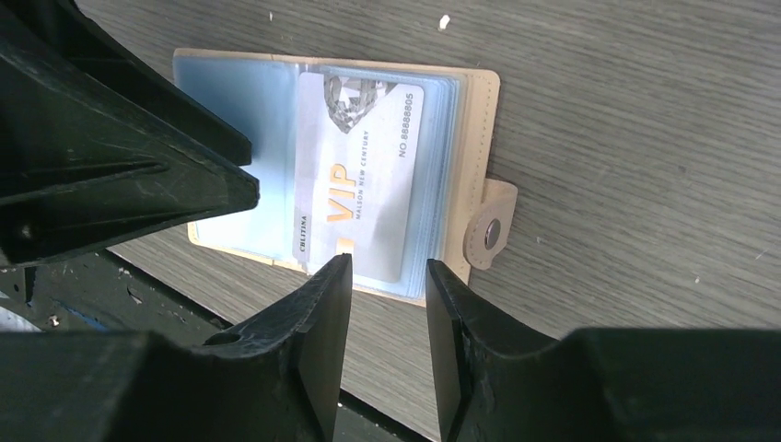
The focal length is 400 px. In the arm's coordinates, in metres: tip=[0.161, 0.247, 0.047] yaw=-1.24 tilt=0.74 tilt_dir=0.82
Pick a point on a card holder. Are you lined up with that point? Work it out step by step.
Card holder: pixel (478, 206)
Where the gripper would land, going straight down: (410, 247)
Error right in the image: about 0.028 m
Error up in the image: about 0.019 m
Image right, in the arm's axes = (cos(yaw), sin(yaw)) = (cos(-1.24), sin(-1.24)) = (0.325, -0.946)
Image up, in the arm's axes = (-sin(yaw), cos(yaw)) = (0.946, 0.325)
Move = error right * image right + error up * image up = 0.028 * (0.325, -0.946) + 0.019 * (0.946, 0.325) = (0.027, -0.020) m
Target = tip + move = (0.161, 0.247) + (0.027, -0.020) = (0.188, 0.227) m
Distance to move = sqrt(0.027^2 + (-0.020)^2) = 0.034 m
Lined up (within 0.02 m)? 0.034 >= 0.02, so no
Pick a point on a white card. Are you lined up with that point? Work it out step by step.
White card: pixel (359, 114)
Where the gripper would land, going straight down: (410, 247)
Error right in the image: about -0.023 m
Error up in the image: about 0.056 m
Image right, in the arm's axes = (cos(yaw), sin(yaw)) = (cos(-1.24), sin(-1.24)) = (0.325, -0.946)
Image up, in the arm's axes = (-sin(yaw), cos(yaw)) = (0.946, 0.325)
Move = error right * image right + error up * image up = -0.023 * (0.325, -0.946) + 0.056 * (0.946, 0.325) = (0.046, 0.040) m
Target = tip + move = (0.161, 0.247) + (0.046, 0.040) = (0.207, 0.287) m
Distance to move = sqrt(0.046^2 + 0.040^2) = 0.061 m
Lined up (within 0.02 m)? 0.061 >= 0.02, so no
